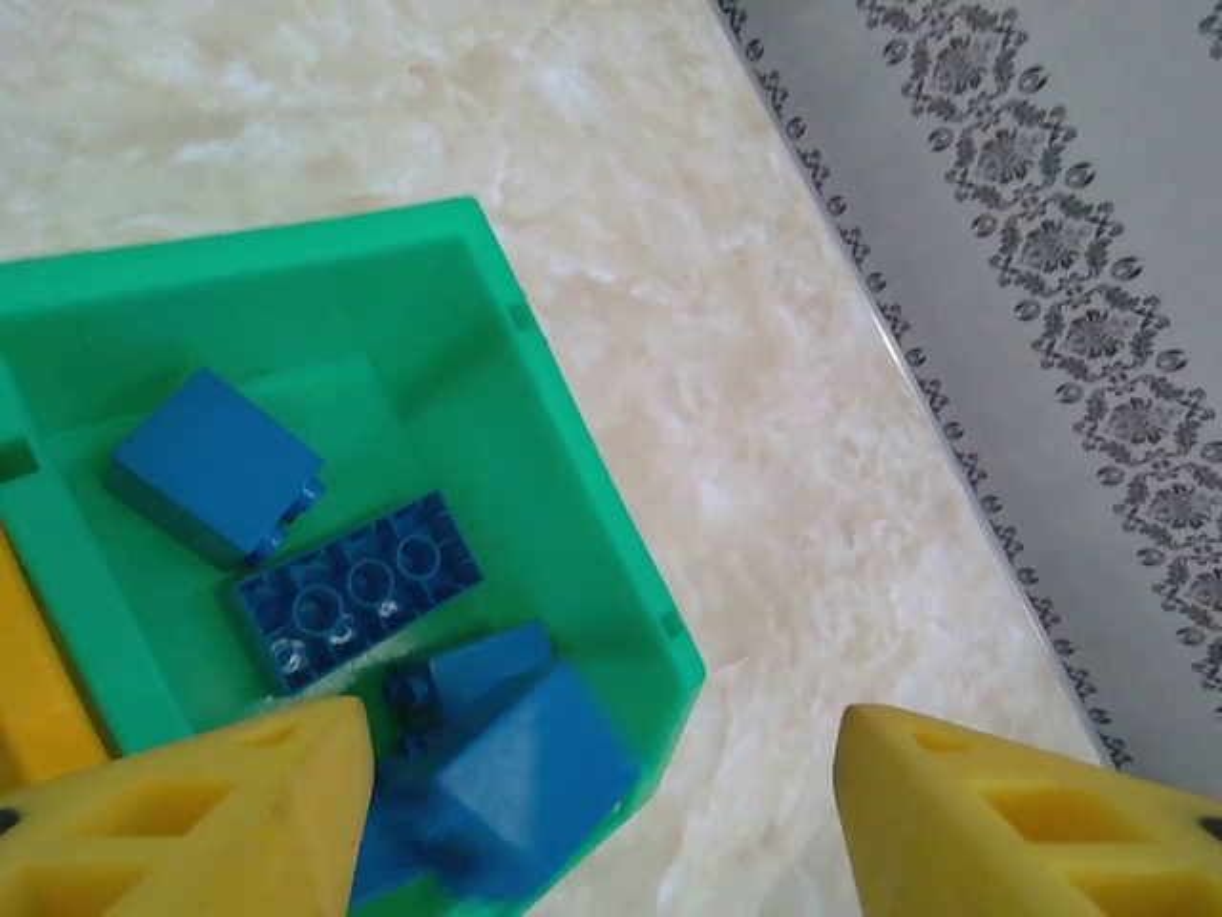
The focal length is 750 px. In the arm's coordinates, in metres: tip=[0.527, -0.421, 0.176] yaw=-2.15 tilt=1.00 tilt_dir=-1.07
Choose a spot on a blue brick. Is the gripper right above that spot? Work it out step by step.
Blue brick: pixel (325, 606)
Going straight down, the gripper lands at: (282, 748)
Error right in the picture ≈ 0.000 m
Error up in the picture ≈ 0.036 m
Picture right, in the arm's axes = (cos(yaw), sin(yaw)) = (cos(-2.15), sin(-2.15)) = (-0.547, -0.837)
Picture up, in the arm's axes = (-sin(yaw), cos(yaw)) = (0.837, -0.547)
Move = error right × picture right + error up × picture up = 0.000 × (-0.547, -0.837) + 0.036 × (0.837, -0.547) = (0.030, -0.020) m
Target = tip + move = (0.527, -0.421) + (0.030, -0.020) = (0.557, -0.441) m
Length of the move = √(0.030² + (-0.020)²) = 0.036 m
Lined up (within 0.02 m)? 0.036 ≥ 0.02, so no
